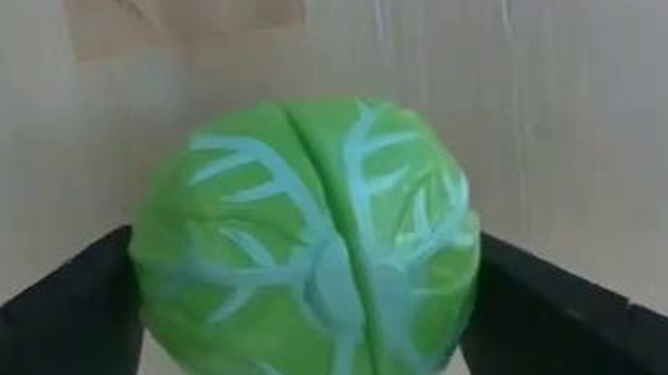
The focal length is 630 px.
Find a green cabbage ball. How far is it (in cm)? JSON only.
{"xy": [305, 235], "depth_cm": 7.8}
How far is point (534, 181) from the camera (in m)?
0.115
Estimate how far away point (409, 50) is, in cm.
11.3
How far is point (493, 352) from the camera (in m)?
0.090
